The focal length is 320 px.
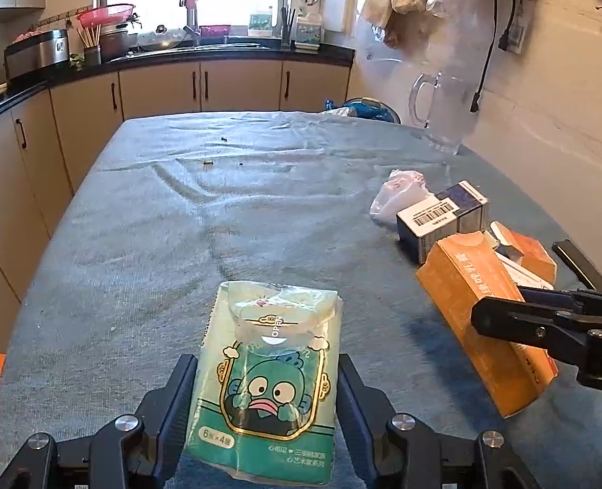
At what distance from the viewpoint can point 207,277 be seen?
0.202 metres

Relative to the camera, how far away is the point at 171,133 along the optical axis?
16.44 inches

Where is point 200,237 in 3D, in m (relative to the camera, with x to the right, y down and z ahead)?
(-0.077, -0.006, 0.235)

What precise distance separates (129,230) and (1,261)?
95.3cm

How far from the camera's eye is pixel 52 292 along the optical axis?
0.539 feet

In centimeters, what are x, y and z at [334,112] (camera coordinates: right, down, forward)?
(11.4, -42.7, 94.7)

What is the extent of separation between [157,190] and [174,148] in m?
0.113

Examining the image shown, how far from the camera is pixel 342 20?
1303 mm

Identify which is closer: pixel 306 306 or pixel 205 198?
pixel 306 306

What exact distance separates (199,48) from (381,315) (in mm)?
1541

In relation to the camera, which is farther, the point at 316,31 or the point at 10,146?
the point at 316,31

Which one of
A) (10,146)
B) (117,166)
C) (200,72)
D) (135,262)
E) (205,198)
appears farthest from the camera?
(200,72)

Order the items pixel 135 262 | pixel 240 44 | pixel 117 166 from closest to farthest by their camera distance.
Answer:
1. pixel 135 262
2. pixel 117 166
3. pixel 240 44

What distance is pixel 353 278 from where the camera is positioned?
223 mm

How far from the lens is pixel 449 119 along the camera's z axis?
20.82 inches

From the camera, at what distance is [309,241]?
251 millimetres

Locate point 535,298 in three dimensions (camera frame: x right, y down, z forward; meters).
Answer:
(0.145, 0.027, 0.150)

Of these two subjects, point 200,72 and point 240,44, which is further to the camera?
point 240,44

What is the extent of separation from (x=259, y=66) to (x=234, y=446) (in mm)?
1481

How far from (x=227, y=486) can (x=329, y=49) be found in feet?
6.176

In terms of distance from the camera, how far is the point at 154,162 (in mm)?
335

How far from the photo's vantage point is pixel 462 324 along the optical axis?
0.149m

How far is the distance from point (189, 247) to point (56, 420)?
15.3 cm
